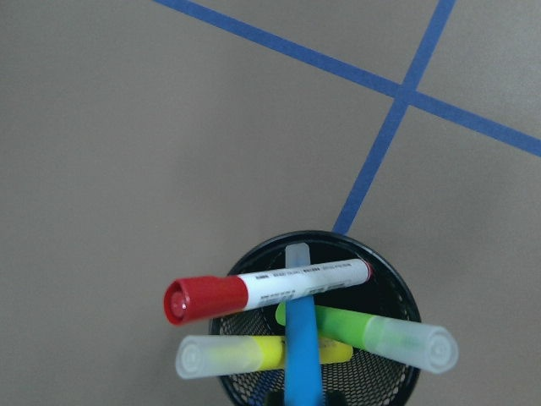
* **sensor-to-red cap at (x=192, y=299) distance:** 116 millimeters
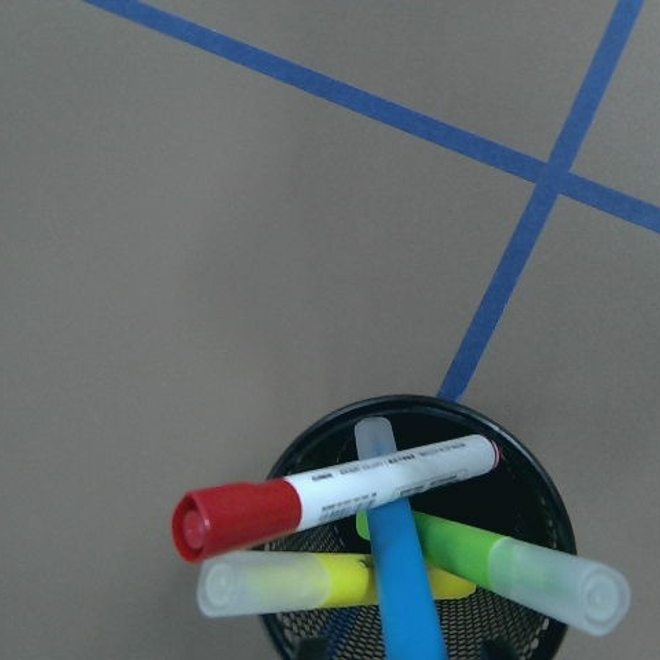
* **sensor-to-blue pen at (x=410, y=624) distance:** 132 millimeters
